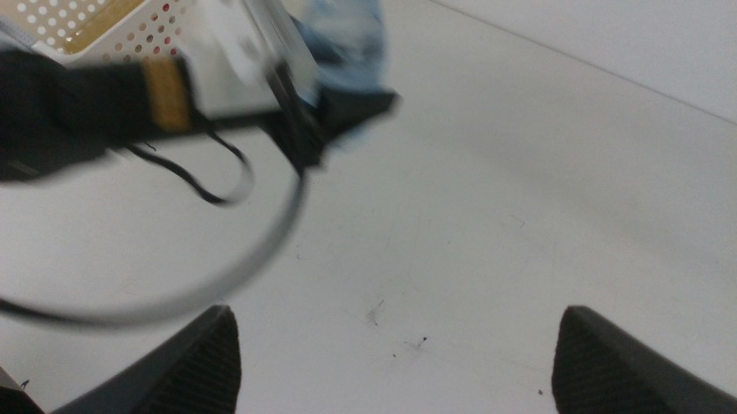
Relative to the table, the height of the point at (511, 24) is one inch.
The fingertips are thirteen inches off the table.
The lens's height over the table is eighteen inches.
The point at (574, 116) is zero inches above the table.
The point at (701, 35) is four inches above the table.
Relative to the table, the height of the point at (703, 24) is four inches.
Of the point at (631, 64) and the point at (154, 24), the point at (631, 64) is lower.
